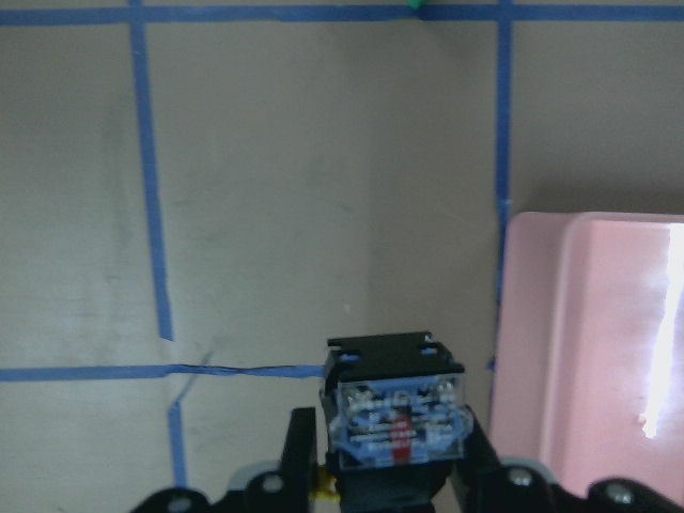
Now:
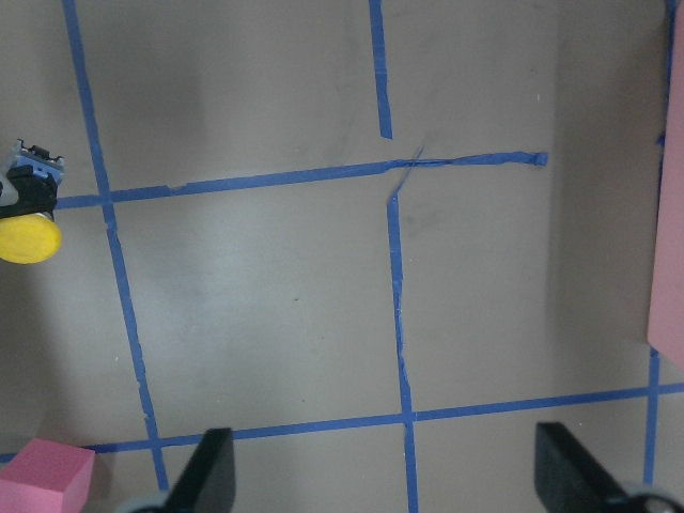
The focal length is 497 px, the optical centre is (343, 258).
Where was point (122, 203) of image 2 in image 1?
out of view
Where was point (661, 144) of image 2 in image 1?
[491, 370]
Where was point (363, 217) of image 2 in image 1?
[139, 424]
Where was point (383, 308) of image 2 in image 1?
out of view
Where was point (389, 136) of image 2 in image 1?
[170, 337]
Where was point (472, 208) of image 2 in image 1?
[269, 423]
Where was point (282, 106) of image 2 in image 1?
[42, 295]
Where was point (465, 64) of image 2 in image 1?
[260, 266]
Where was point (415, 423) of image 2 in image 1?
out of view
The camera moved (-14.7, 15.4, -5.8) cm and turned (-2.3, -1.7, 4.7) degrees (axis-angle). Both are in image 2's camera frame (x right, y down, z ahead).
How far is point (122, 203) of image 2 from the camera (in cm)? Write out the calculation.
Same point in image 1: out of view, so can't triangulate
Estimated depth ≈ 42.4 cm
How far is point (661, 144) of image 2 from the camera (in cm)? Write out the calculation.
Same point in image 1: (491, 370)
Lens distortion: small
Corrected for the turn = (491, 370) rotated by (2.3, 1.7, -4.7) degrees = (514, 337)
Shift in y = 337 − 144 = 193 px
Pixels from centre = 337 − 258 = 79 px
Depth = (focal length × move down − pixels from centre × move ahead) ÷ shift = (497 × 15.4 − 79 × (-5.8)) ÷ 193 = (7653.8 − (-458.2)) ÷ 193 = 8112 ÷ 193 = 42.0 cm
